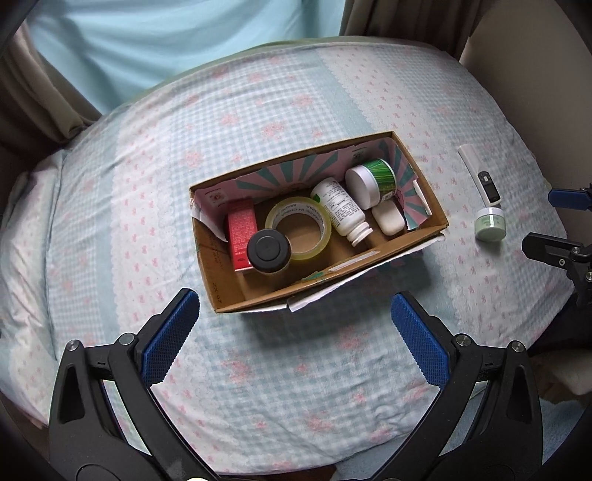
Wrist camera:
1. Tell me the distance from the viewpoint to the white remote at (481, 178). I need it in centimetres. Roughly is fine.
approx. 37 cm
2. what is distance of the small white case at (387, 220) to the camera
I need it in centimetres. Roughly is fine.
approx. 35 cm
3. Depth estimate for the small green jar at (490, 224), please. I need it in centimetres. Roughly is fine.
approx. 30 cm
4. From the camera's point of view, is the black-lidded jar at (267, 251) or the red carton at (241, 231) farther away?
the red carton
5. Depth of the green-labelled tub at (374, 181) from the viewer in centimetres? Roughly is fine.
approx. 31 cm
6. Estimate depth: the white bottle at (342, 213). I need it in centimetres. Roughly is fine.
approx. 33 cm
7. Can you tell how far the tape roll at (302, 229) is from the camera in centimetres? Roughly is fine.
approx. 37 cm
